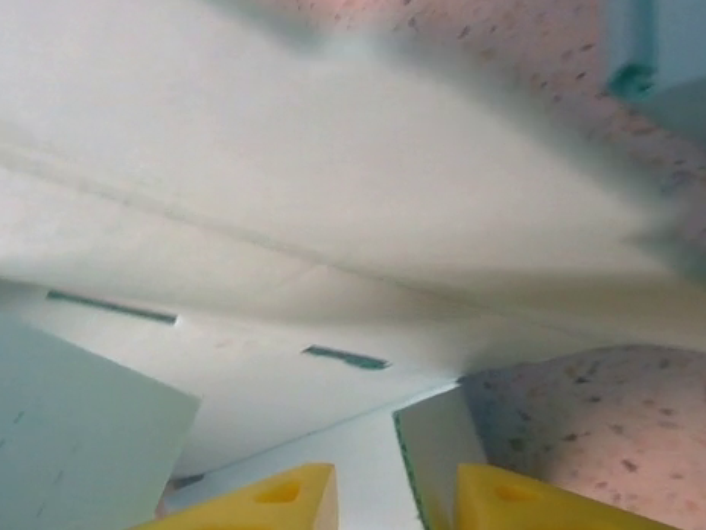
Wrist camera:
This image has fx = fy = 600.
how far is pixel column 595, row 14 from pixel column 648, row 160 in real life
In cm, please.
Best guess: 3.9 centimetres.
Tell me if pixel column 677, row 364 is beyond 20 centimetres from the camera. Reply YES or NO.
NO
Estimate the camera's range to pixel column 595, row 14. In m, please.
Looks like 0.135 metres.
